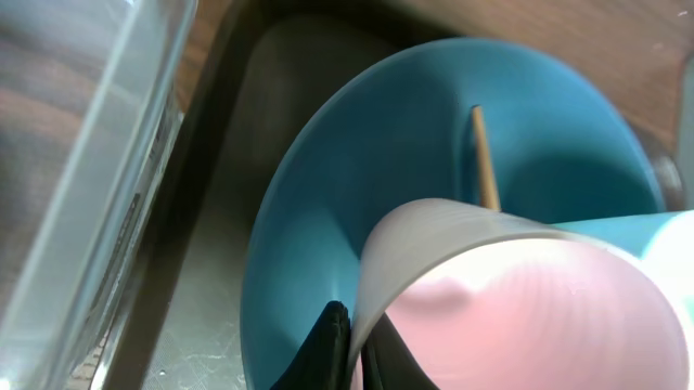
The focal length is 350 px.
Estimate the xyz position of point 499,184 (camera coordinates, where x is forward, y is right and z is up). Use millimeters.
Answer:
(195, 83, 6)

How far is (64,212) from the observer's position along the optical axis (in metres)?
0.132

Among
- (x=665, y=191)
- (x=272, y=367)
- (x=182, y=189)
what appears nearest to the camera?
(x=272, y=367)

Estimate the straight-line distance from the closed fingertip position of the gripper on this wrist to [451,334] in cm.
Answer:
6.3

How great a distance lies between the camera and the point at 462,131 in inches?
7.05

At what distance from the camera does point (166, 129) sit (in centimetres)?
14.3

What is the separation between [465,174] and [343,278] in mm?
84

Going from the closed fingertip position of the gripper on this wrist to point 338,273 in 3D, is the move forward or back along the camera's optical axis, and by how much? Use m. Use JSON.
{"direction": "forward", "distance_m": 0.066}

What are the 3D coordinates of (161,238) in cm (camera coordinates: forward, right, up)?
(14.1, -7.6, -1.7)

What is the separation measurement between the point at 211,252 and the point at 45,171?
67 millimetres

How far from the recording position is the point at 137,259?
0.452 ft

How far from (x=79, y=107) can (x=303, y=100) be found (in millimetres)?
88

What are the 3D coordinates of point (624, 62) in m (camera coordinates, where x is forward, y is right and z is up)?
(0.244, 0.192, 0.093)

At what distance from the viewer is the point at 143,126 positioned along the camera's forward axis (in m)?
0.141

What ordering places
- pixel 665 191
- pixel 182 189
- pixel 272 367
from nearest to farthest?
pixel 272 367
pixel 182 189
pixel 665 191

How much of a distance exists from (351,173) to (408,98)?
0.134 feet

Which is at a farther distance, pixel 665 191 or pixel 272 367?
pixel 665 191

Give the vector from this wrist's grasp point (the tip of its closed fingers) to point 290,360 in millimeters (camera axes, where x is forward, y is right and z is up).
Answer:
(40, -22, -30)

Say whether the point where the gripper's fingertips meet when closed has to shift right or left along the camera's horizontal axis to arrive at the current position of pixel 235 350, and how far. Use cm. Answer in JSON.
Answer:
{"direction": "left", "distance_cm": 4.8}

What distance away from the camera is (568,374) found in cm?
11.2

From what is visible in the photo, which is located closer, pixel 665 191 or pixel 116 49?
pixel 116 49

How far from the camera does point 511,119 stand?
17.6 cm

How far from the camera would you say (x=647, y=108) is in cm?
25.0

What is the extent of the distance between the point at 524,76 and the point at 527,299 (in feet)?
0.315

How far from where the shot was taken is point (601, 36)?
0.237 metres

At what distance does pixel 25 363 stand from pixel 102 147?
0.272ft
